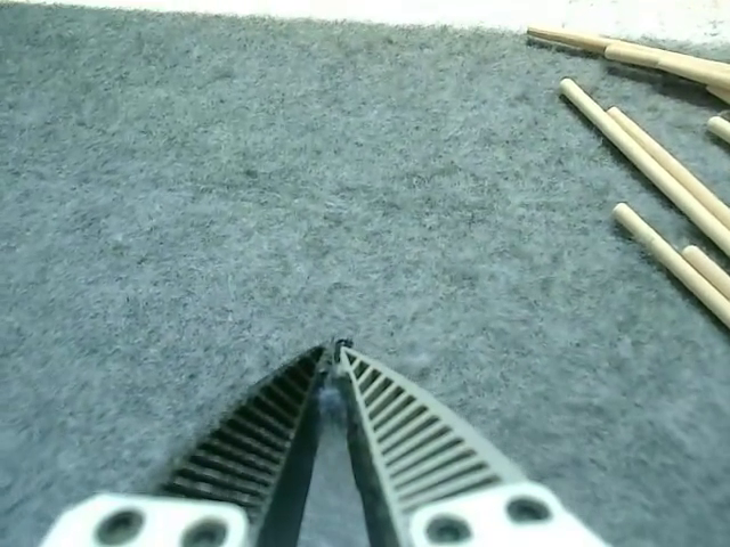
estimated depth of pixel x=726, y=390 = 15.5 cm
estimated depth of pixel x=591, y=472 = 15.2 cm
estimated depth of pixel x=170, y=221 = 22.0 cm
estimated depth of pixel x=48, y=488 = 17.7 cm
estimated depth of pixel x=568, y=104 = 21.3 cm
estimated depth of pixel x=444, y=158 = 21.1 cm
